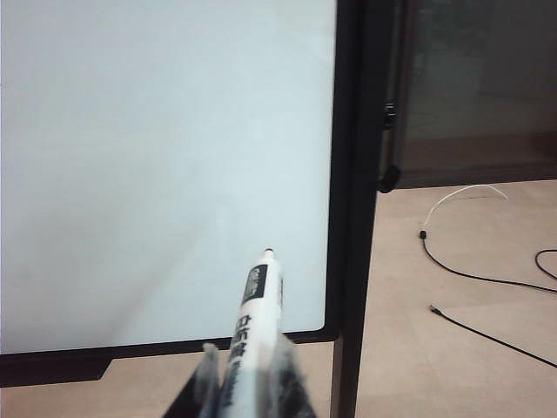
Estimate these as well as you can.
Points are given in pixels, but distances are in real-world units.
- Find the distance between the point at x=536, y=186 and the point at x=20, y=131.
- 248.3 centimetres
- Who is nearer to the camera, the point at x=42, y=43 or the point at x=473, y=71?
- The point at x=42, y=43
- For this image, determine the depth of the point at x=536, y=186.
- 219.5 centimetres
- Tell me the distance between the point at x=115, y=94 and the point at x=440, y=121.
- 201.5 centimetres
